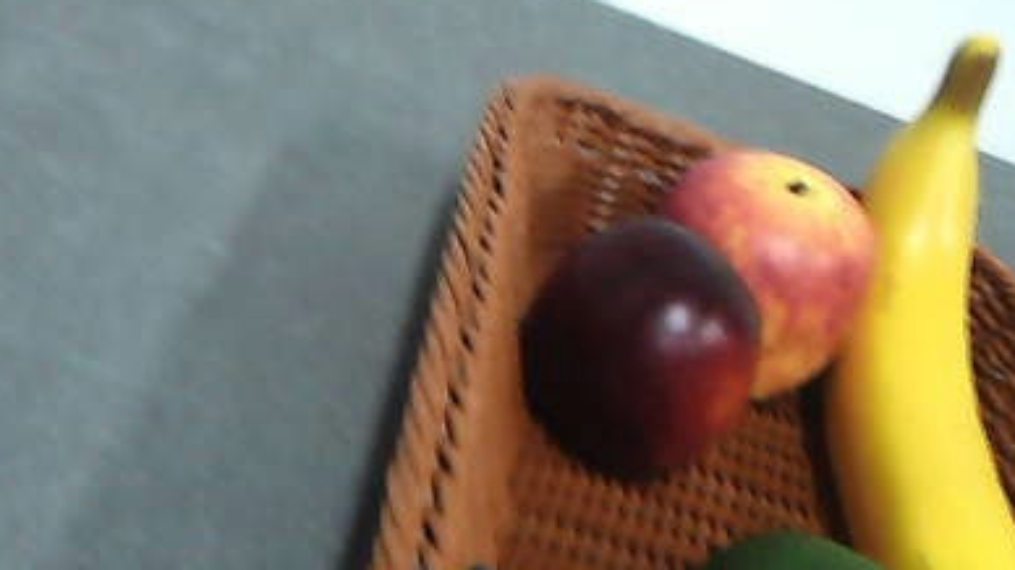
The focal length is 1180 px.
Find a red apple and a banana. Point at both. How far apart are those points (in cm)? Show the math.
Red apple: pixel (791, 228), depth: about 33.8 cm
Banana: pixel (924, 503), depth: about 30.9 cm
Offset in the image plane: about 7.8 cm
Depth offset = 33.8 - 30.9 = 2.9 cm
Total distance = sqrt(offset in the image plane^2 + depth offset^2) = sqrt(7.8^2 + 2.9^2) = 8.3 cm
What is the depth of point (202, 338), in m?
0.325
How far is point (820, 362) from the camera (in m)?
0.358
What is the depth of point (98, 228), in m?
0.348
